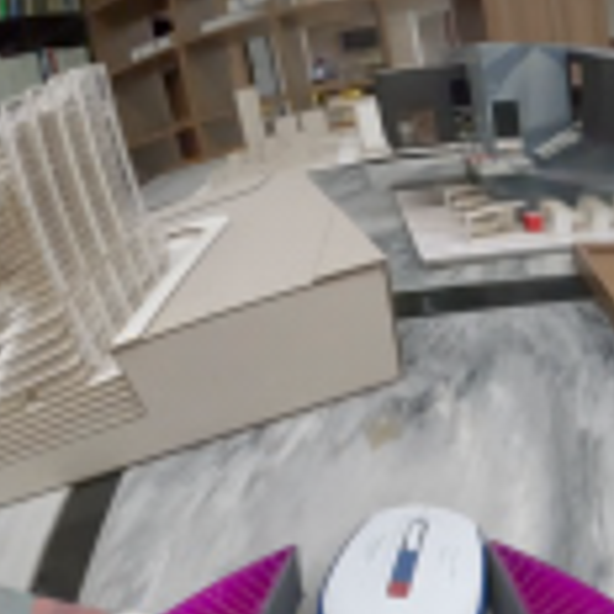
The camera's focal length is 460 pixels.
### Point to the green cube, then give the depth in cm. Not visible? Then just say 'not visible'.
not visible

### Next, the distance between point x=219, y=569 and the large white building model at x=82, y=288. Round it. Not visible? Then just say 'not visible'.
About 17 cm, straight-line.

### How far back from the lens is point x=320, y=325? Round it.
It's roughly 27 cm from the lens.

